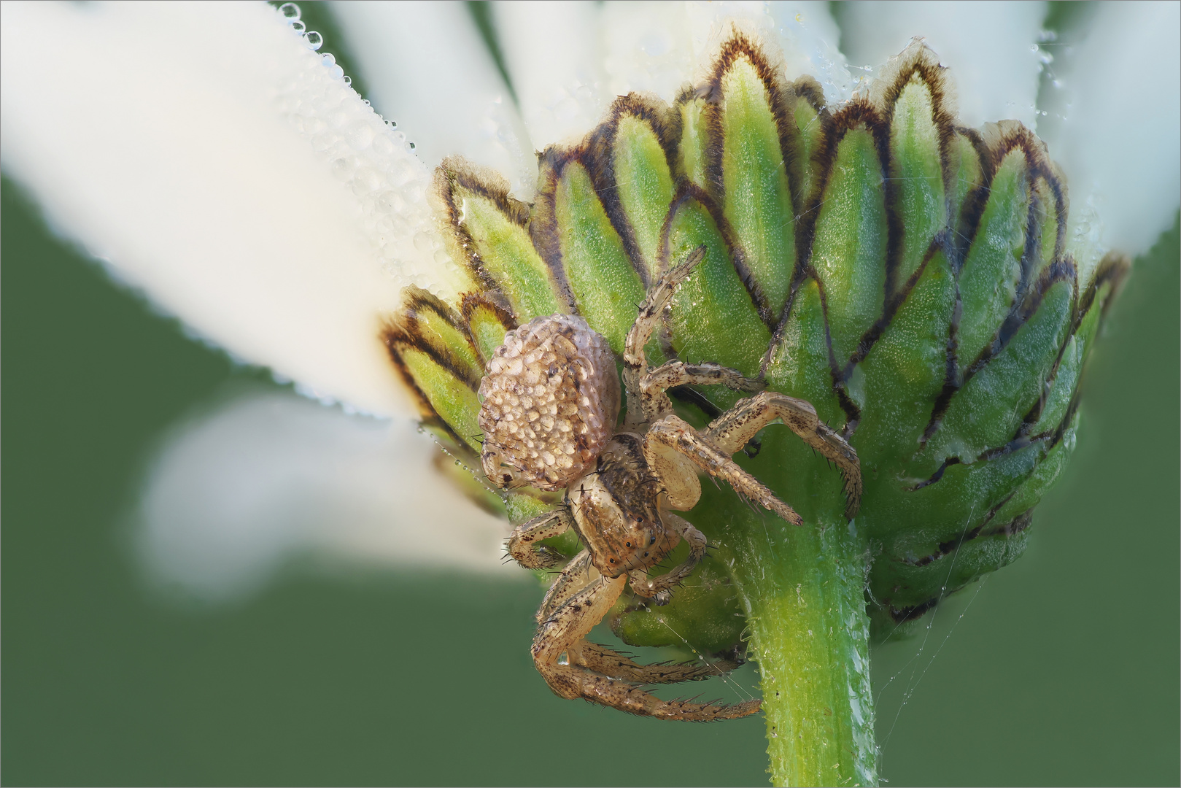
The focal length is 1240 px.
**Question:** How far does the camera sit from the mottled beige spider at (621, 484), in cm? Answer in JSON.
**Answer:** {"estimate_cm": 2.1}

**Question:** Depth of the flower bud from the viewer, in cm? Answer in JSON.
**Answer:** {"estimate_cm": 2.1}

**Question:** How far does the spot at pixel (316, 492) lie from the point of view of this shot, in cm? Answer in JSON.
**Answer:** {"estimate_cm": 3.1}

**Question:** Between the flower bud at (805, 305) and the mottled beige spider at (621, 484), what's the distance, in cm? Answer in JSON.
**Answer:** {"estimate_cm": 0.4}

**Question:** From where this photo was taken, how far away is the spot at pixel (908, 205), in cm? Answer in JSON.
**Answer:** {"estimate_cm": 2.1}

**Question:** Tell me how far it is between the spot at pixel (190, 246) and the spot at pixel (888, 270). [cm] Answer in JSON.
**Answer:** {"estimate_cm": 1.4}

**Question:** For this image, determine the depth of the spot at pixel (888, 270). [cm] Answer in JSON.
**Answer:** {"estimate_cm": 2.1}

